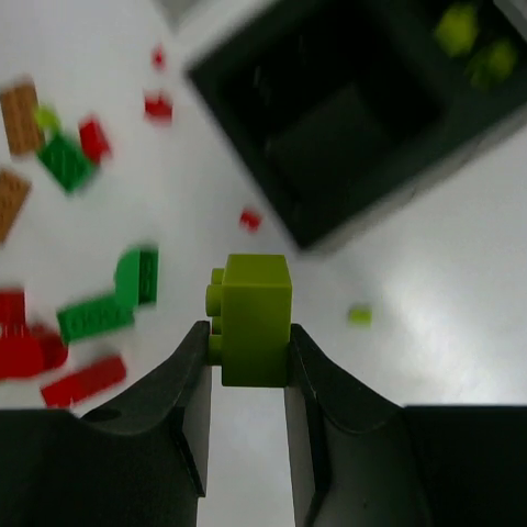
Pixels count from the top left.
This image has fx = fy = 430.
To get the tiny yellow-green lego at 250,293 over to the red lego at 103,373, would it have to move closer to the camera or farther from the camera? farther
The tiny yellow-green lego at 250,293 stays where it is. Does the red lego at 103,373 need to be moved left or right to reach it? right
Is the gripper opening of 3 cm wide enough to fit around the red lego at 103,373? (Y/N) Y
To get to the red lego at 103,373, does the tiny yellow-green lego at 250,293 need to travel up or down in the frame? down
